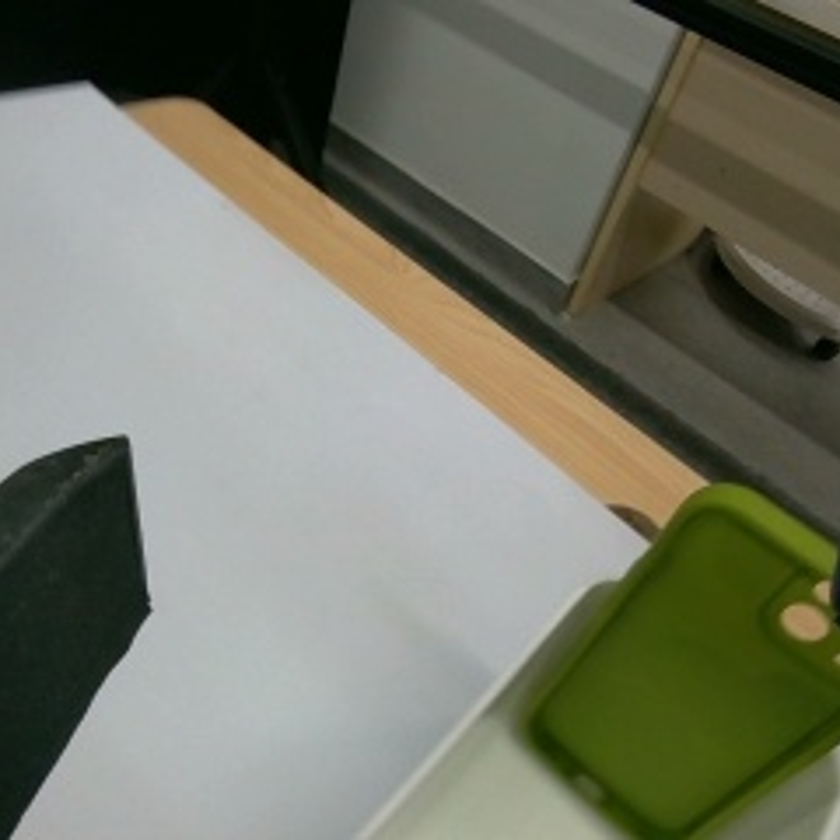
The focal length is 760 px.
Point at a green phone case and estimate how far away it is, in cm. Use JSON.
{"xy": [715, 684], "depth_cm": 24.7}
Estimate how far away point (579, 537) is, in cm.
39.7
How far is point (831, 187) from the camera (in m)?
1.242
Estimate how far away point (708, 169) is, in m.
1.371
